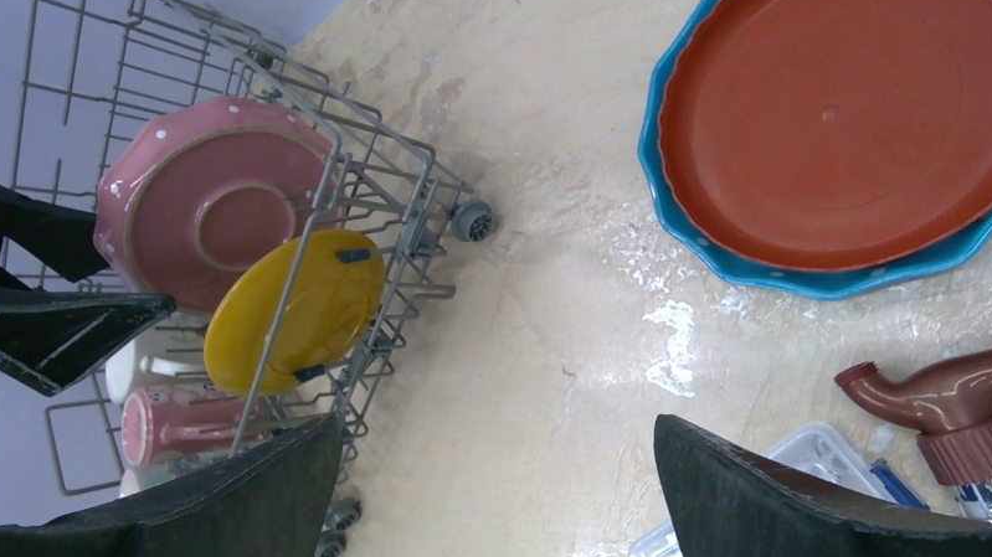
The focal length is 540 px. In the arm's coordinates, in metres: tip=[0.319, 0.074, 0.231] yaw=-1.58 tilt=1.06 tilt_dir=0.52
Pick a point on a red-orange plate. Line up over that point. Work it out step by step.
Red-orange plate: at (841, 111)
Spot straight below the gripper: (749, 382)
Gap right in the picture ≈ 0.060 m
Gap up in the picture ≈ 0.143 m
Picture right, in the arm's axes = (cos(yaw), sin(yaw)) = (cos(-1.58), sin(-1.58)) = (-0.009, -1.000)
Picture up, in the arm's axes = (-sin(yaw), cos(yaw)) = (1.000, -0.009)
Move = gap right × picture right + gap up × picture up = 0.060 × (-0.009, -1.000) + 0.143 × (1.000, -0.009) = (0.142, -0.061) m
Target = tip + move = (0.319, 0.074) + (0.142, -0.061) = (0.461, 0.013) m
Length of the move = √(0.142² + (-0.061)²) = 0.155 m
Lined up already (within 0.02 m)? 0.155 ≥ 0.02, so no
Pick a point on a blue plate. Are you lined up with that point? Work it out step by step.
Blue plate: at (829, 287)
Spot straight below the gripper: (749, 382)
Gap right in the picture ≈ 0.050 m
Gap up in the picture ≈ 0.049 m
Picture right, in the arm's axes = (cos(yaw), sin(yaw)) = (cos(-1.58), sin(-1.58)) = (-0.009, -1.000)
Picture up, in the arm's axes = (-sin(yaw), cos(yaw)) = (1.000, -0.009)
Move = gap right × picture right + gap up × picture up = 0.050 × (-0.009, -1.000) + 0.049 × (1.000, -0.009) = (0.049, -0.050) m
Target = tip + move = (0.319, 0.074) + (0.049, -0.050) = (0.368, 0.024) m
Length of the move = √(0.049² + (-0.050)²) = 0.070 m
Lined up (within 0.02 m)? 0.070 ≥ 0.02, so no
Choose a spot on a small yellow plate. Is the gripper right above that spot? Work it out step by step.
Small yellow plate: at (335, 293)
Spot straight below the gripper: (749, 382)
Gap right in the picture ≈ -0.246 m
Gap up in the picture ≈ 0.064 m
Picture right, in the arm's axes = (cos(yaw), sin(yaw)) = (cos(-1.58), sin(-1.58)) = (-0.009, -1.000)
Picture up, in the arm's axes = (-sin(yaw), cos(yaw)) = (1.000, -0.009)
Move = gap right × picture right + gap up × picture up = -0.246 × (-0.009, -1.000) + 0.064 × (1.000, -0.009) = (0.066, 0.245) m
Target = tip + move = (0.319, 0.074) + (0.066, 0.245) = (0.385, 0.319) m
Length of the move = √(0.066² + 0.245²) = 0.254 m
Lined up (within 0.02 m)? 0.254 ≥ 0.02, so no
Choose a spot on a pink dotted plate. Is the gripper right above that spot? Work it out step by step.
Pink dotted plate: at (207, 181)
Spot straight below the gripper: (749, 382)
Gap right in the picture ≈ -0.309 m
Gap up in the picture ≈ 0.145 m
Picture right, in the arm's axes = (cos(yaw), sin(yaw)) = (cos(-1.58), sin(-1.58)) = (-0.009, -1.000)
Picture up, in the arm's axes = (-sin(yaw), cos(yaw)) = (1.000, -0.009)
Move = gap right × picture right + gap up × picture up = -0.309 × (-0.009, -1.000) + 0.145 × (1.000, -0.009) = (0.148, 0.308) m
Target = tip + move = (0.319, 0.074) + (0.148, 0.308) = (0.467, 0.382) m
Length of the move = √(0.148² + 0.308²) = 0.342 m
Lined up (within 0.02 m)? 0.342 ≥ 0.02, so no
